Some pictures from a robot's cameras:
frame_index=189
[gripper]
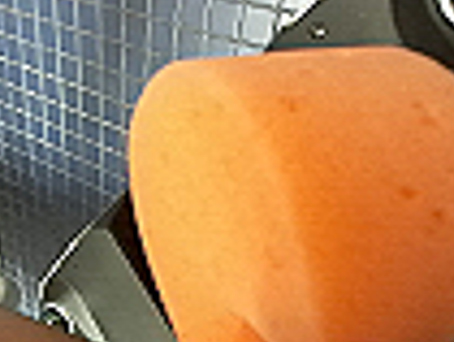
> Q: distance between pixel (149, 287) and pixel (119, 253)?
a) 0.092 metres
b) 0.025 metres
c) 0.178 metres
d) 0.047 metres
d
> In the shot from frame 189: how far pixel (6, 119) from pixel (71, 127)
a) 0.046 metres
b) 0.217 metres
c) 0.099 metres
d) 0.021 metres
b
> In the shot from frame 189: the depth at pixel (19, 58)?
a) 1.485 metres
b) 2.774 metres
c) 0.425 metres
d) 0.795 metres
d
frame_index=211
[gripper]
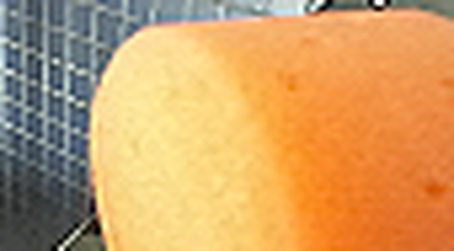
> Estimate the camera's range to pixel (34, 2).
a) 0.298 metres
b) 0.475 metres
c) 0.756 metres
c
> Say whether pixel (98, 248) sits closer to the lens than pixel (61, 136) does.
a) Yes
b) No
a
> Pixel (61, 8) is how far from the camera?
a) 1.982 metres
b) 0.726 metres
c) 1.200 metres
b
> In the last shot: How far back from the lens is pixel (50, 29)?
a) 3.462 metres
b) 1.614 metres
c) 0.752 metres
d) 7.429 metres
c
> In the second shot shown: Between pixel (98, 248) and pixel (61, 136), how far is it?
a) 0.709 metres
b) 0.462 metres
b
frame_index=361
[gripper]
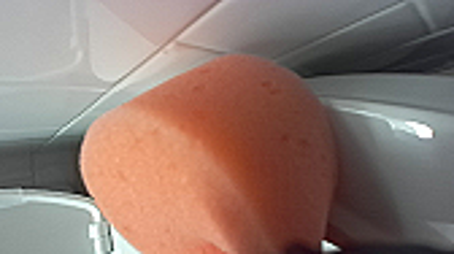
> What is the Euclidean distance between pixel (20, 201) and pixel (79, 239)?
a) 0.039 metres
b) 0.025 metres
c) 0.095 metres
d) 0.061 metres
c
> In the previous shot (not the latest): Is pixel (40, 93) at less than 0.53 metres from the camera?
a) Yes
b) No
b
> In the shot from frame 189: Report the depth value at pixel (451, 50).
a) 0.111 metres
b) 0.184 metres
b
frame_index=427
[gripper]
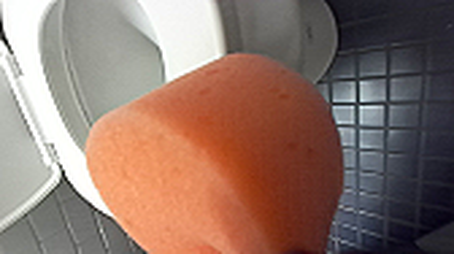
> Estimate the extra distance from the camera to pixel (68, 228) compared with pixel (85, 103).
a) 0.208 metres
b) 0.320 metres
b
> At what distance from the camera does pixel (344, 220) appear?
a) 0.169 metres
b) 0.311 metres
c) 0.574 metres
c
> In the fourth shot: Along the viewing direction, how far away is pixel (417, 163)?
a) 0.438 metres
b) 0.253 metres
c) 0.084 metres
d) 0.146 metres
a
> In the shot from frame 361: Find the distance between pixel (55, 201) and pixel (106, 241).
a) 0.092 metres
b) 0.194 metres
a
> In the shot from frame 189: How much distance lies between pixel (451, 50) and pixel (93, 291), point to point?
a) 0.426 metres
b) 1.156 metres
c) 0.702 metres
a
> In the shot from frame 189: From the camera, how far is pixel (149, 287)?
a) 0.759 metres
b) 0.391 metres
b
